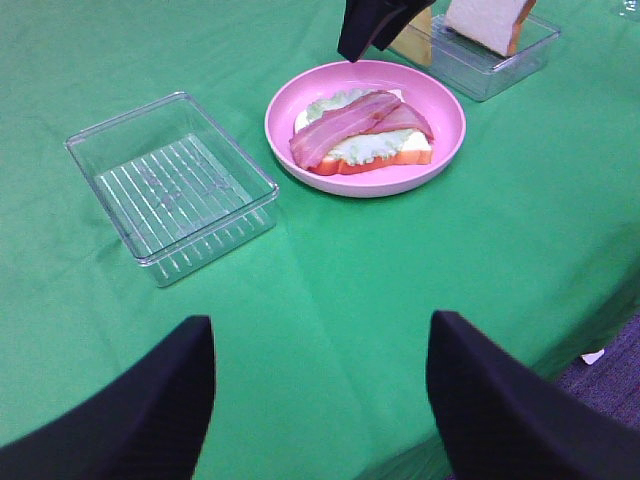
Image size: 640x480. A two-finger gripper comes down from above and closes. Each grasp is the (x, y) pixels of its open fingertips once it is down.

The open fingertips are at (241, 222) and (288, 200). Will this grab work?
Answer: No

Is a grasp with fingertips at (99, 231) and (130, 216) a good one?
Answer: Yes

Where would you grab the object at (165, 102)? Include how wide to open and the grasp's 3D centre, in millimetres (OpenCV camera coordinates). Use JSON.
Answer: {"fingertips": [[209, 168], [254, 151]], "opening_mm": 50, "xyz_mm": [-88, -60, 507]}

